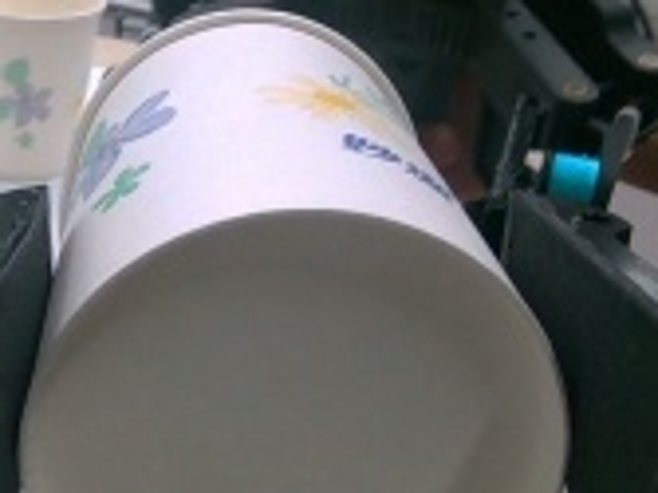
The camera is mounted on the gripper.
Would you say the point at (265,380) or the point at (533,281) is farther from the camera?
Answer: I'd go with the point at (533,281).
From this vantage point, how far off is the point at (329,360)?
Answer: I'd estimate 7.9 centimetres.
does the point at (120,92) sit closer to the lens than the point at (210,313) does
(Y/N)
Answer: N
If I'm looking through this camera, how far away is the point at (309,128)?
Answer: The camera is 9.4 centimetres from the point at (309,128).
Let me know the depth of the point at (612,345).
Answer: About 8.6 centimetres from the camera.
